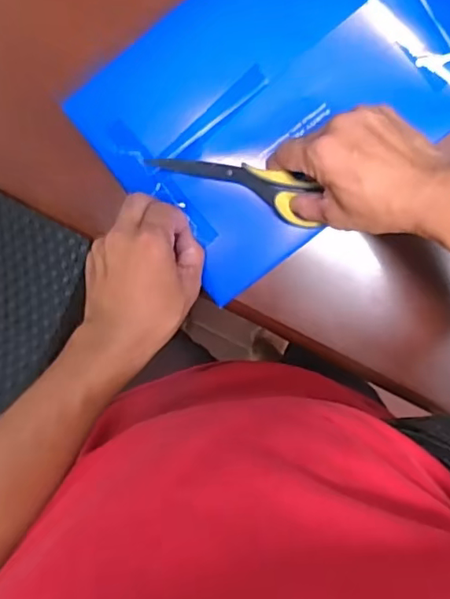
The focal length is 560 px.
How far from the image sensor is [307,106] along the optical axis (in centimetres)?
45.9

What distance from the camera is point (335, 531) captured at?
24.5cm

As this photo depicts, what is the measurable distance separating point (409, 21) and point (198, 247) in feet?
0.81

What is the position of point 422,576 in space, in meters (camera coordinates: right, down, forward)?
(0.079, 0.109, 0.219)

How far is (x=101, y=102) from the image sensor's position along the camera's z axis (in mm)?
467

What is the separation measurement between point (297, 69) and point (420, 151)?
14.3 centimetres

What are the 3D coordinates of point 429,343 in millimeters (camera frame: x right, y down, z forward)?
(203, 43, 545)

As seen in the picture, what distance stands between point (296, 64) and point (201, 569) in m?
0.38

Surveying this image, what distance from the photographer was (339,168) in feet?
1.20

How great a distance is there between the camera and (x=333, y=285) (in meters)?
0.56

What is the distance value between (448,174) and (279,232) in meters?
0.17

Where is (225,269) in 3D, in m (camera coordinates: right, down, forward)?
(0.001, -0.027, 0.485)

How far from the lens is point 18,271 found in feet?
2.89

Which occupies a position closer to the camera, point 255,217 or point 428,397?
point 255,217

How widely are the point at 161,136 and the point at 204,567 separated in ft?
1.13

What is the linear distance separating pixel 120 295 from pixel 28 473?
0.13 m

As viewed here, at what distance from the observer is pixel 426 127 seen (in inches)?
17.98

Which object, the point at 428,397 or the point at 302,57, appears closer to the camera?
the point at 302,57

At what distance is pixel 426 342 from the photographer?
54.5 cm

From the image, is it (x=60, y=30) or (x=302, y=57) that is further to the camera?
(x=60, y=30)

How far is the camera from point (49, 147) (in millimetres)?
528
